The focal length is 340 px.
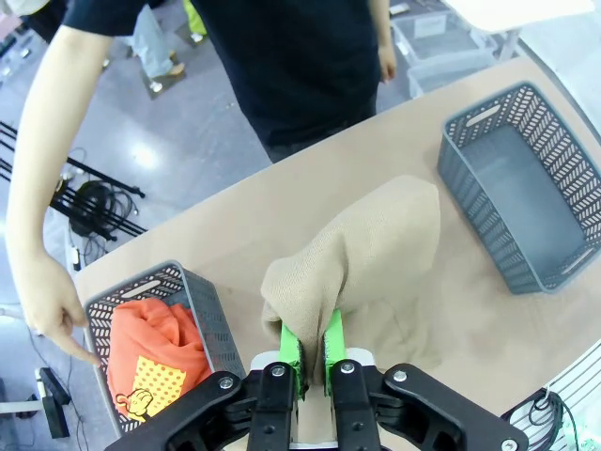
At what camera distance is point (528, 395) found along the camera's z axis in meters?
0.432

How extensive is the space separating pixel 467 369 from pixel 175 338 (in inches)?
17.83

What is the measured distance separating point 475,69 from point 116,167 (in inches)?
83.11

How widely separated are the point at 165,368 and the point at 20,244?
26.0cm

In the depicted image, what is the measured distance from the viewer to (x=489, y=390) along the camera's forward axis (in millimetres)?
452

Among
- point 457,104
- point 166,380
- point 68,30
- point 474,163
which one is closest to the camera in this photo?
point 68,30

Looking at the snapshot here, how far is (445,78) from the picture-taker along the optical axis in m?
1.480

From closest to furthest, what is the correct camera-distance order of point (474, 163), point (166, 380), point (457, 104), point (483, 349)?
point (166, 380) → point (483, 349) → point (474, 163) → point (457, 104)

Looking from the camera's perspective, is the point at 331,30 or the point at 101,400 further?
the point at 101,400

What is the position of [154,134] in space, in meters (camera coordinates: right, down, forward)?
(-0.858, -0.539, 1.859)

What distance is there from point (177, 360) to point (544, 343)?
0.585m

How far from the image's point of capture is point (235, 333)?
566 mm

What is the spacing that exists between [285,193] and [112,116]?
6.542 ft

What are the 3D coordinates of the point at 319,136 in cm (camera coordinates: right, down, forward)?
(4.6, -19.9, 74.8)

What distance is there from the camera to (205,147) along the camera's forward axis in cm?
174.0

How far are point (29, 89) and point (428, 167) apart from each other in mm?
3779

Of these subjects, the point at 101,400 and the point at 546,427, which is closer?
the point at 546,427

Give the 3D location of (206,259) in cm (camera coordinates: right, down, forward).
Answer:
(-17.2, 6.3, 61.5)

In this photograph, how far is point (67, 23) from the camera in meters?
0.278

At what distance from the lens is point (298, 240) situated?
590mm

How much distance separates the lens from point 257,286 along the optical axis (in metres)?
0.581

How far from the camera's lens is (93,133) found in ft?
6.594

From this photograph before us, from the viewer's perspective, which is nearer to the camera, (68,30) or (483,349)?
(68,30)
